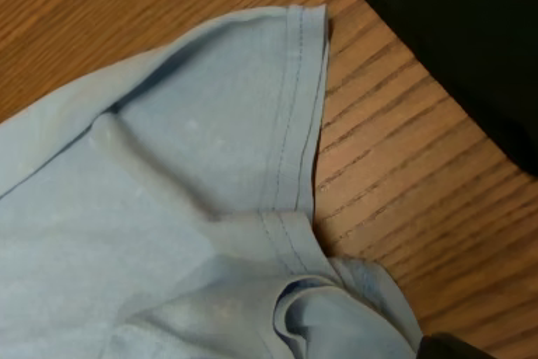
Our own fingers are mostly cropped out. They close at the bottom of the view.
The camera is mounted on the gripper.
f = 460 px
1. tcp to the black garment near 520,16 along the approach axis, how far
103 mm.
2. Would the gripper have to move left or right to meet the black garment near 520,16?
Right.
